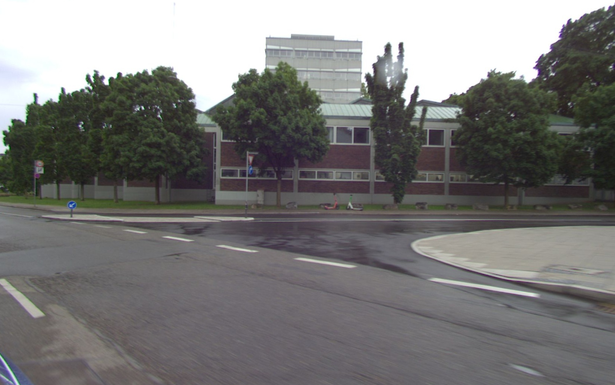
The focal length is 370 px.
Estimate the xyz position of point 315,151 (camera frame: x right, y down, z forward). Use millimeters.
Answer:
(578, -2939, 27118)

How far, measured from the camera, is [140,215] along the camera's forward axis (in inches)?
1176

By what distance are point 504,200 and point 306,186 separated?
18.8 m

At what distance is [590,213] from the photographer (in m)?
28.6

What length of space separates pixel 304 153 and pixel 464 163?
1459cm

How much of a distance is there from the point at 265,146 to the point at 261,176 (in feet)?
26.6

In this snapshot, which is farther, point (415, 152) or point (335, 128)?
point (335, 128)

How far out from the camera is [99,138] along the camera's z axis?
38789 millimetres

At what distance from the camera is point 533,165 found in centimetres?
2825

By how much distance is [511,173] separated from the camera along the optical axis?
28.3 metres

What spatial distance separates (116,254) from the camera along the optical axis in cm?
1084

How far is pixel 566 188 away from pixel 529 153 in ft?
40.4

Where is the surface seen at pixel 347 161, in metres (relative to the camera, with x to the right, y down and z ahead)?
(3.69, -2.77, 34.61)

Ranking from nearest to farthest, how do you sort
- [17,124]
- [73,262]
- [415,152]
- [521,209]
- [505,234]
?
[73,262], [505,234], [415,152], [521,209], [17,124]

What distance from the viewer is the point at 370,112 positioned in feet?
106

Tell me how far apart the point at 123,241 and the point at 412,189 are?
27015mm

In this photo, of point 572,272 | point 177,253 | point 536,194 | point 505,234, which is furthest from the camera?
point 536,194

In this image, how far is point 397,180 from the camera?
28724 mm

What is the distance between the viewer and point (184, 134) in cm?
3280

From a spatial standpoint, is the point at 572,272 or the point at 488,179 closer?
the point at 572,272

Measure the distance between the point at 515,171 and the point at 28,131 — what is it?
226ft

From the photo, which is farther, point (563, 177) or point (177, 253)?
point (563, 177)

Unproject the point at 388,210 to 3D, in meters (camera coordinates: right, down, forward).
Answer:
(6.29, 1.34, 29.00)
